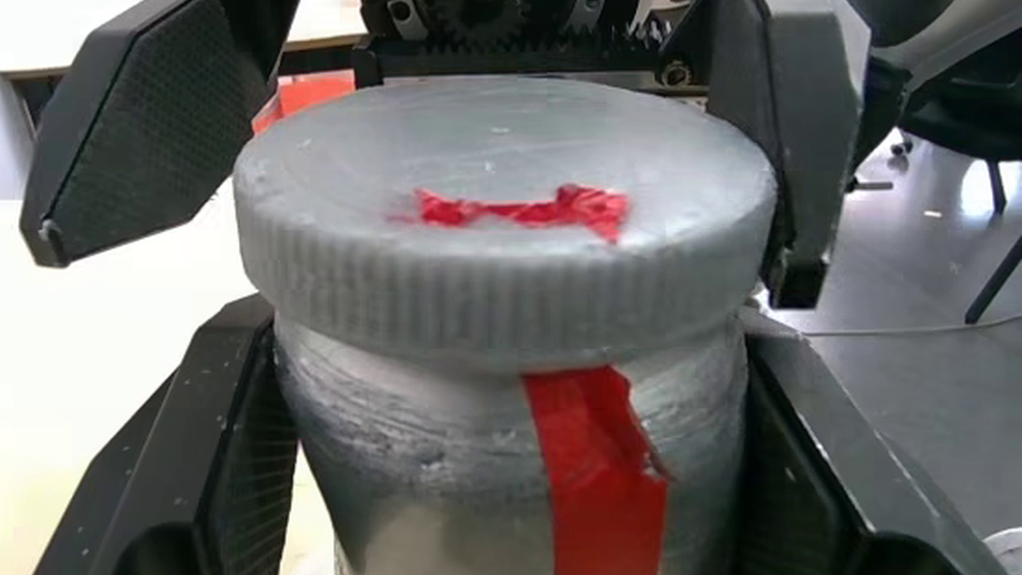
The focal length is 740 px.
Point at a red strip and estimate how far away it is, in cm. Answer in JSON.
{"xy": [607, 486], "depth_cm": 6.1}
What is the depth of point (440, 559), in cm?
6.7
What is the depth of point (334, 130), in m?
0.076
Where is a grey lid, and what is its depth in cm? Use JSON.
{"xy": [492, 292], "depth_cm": 5.5}
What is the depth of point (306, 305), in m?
0.062
